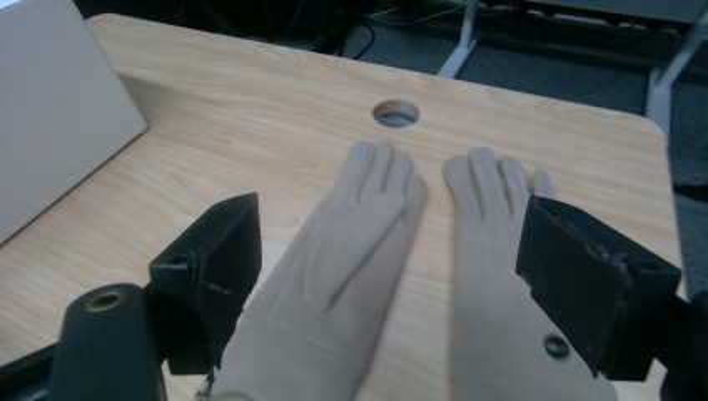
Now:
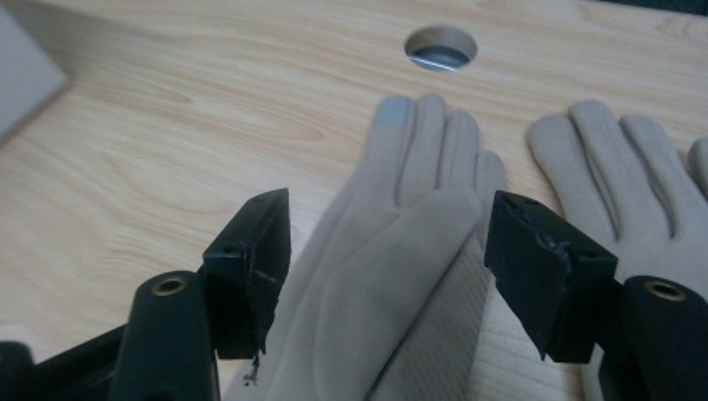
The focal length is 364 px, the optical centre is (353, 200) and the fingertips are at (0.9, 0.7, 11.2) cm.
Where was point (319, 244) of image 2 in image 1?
[310, 226]
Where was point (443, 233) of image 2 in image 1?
[381, 216]
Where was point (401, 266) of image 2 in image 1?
[356, 233]
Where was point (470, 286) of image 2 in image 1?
[397, 247]
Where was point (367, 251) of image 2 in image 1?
[338, 225]
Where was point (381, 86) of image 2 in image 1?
[355, 136]
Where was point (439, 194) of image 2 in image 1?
[382, 196]
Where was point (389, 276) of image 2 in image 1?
[349, 238]
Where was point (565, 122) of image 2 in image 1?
[465, 160]
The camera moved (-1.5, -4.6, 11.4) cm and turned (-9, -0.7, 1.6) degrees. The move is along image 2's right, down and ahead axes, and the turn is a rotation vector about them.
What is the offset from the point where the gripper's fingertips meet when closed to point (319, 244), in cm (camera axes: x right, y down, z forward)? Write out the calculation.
Same point in image 1: (310, 226)
Lens distortion: small
With the camera's turn undone = (310, 226) rotated by (9, 0.7, -1.6) degrees = (314, 170)
Shift in y = 170 - 244 = -74 px
Pixels from centre = 170 - 200 = -30 px
Depth = (focal length · move down - pixels from centre · move ahead) / shift = (364 · (-4.6) - (-30) · 11.4) / (-74) = (-1674.4 - (-342)) / (-74) = -1332.4 / (-74) = 18.0 cm
Right of the camera = (x - centre x) · depth / focal length = (319 - 353) · 18.0 / 364 = -1.7 cm
Down from the camera = (y - centre y) · depth / focal length = (244 - 200) · 18.0 / 364 = 2.2 cm
Offset = (right, down, depth) - fingertips = (-1.7, 2.2, 18.0) - (0.9, 0.7, 11.2) = (-2.6, 1.5, 6.8) cm
Between the fingers? no
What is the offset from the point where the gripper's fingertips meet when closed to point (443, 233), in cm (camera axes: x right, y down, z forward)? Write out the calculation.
Same point in image 1: (381, 216)
Lens distortion: small
With the camera's turn undone = (381, 216) rotated by (9, 0.7, -1.6) degrees = (385, 158)
Shift in y = 158 - 233 = -75 px
Pixels from centre = 158 - 200 = -42 px
Depth = (focal length · move down - pixels from centre · move ahead) / shift = (364 · (-4.6) - (-42) · 11.4) / (-75) = (-1674.4 - (-478.8)) / (-75) = -1195.6 / (-75) = 15.9 cm
Right of the camera = (x - centre x) · depth / focal length = (443 - 353) · 15.9 / 364 = 3.9 cm
Down from the camera = (y - centre y) · depth / focal length = (233 - 200) · 15.9 / 364 = 1.4 cm
Offset = (right, down, depth) - fingertips = (3.9, 1.4, 15.9) - (0.9, 0.7, 11.2) = (3.0, 0.7, 4.7) cm
Between the fingers? no
